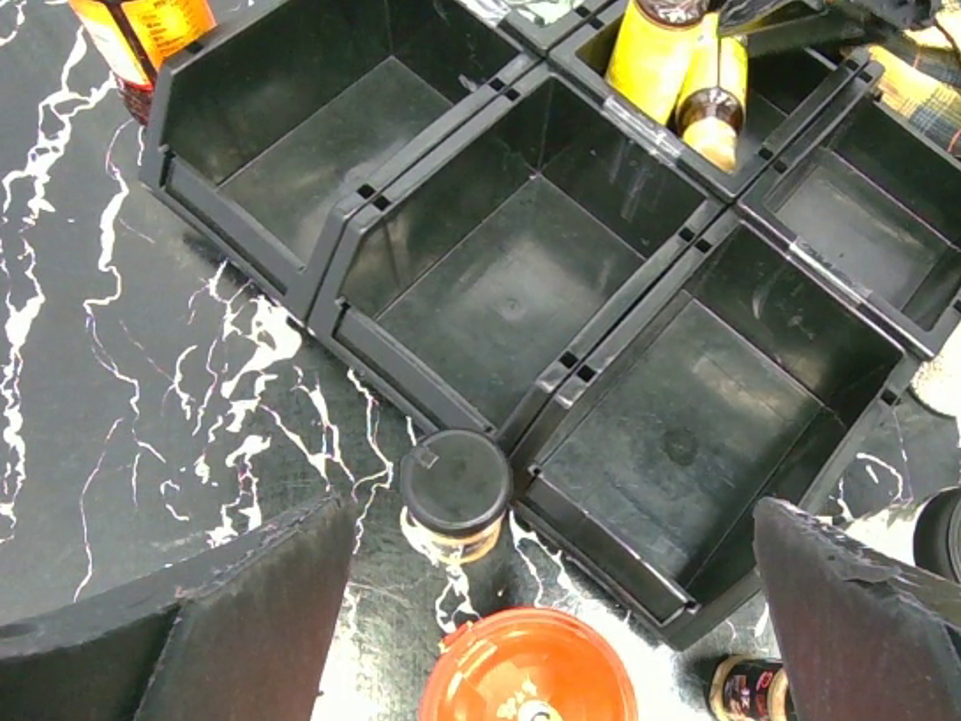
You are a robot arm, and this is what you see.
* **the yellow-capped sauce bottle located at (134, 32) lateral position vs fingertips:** 20.3 centimeters to the left
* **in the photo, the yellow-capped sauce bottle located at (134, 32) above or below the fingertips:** Above
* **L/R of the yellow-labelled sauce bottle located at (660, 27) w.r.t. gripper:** Right
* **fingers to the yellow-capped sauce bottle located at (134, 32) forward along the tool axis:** 26.5 centimeters
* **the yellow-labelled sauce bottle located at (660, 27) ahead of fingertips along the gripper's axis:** 27.9 centimeters
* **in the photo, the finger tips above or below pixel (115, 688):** Above
